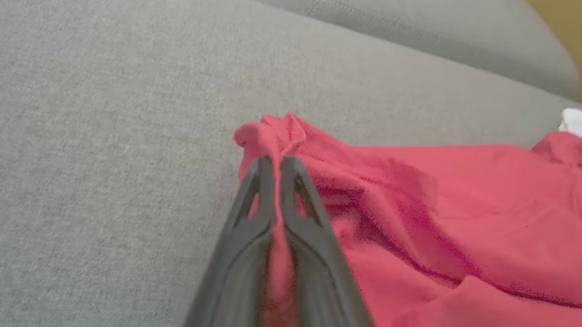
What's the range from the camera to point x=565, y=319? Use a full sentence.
Point x=565, y=319 is at a depth of 0.179 meters.
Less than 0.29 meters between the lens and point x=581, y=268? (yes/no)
Yes.
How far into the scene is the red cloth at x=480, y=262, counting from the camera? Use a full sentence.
From the viewpoint of this photo, the red cloth at x=480, y=262 is 0.190 meters away.
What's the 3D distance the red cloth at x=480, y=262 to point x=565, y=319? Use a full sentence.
Taking depth into account, the red cloth at x=480, y=262 and point x=565, y=319 are 0.042 meters apart.
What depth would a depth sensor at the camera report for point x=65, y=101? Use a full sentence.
Point x=65, y=101 lies at roughly 0.202 meters from the camera.
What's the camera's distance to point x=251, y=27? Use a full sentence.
The camera is separated from point x=251, y=27 by 0.317 meters.
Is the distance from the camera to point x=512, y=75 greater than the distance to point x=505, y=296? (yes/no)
Yes.
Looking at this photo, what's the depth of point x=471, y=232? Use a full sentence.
Point x=471, y=232 has a depth from the camera of 0.198 meters.
